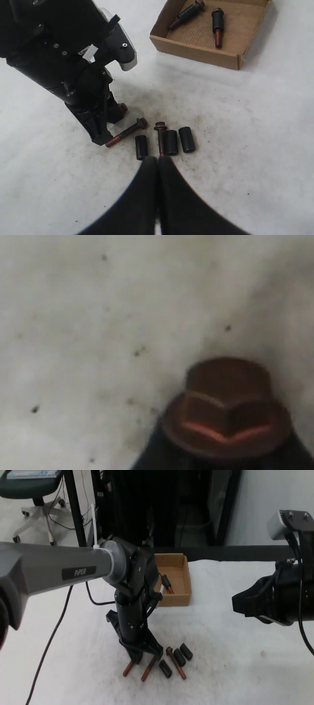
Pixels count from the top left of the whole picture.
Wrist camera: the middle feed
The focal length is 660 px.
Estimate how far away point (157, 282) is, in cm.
10.1
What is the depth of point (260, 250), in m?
0.100
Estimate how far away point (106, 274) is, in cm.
10.0
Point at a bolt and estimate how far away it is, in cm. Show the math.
Pixel: (226, 410)
Edge pixels: (171, 441), (271, 388)
Size in the image = √((271 - 171)² + (441 - 388)²) = 113 px
Physical size ≈ 1.7 cm
Depth = focal length × physical size / size in the image = 660 × 1.7 / 113 = 9.9 cm
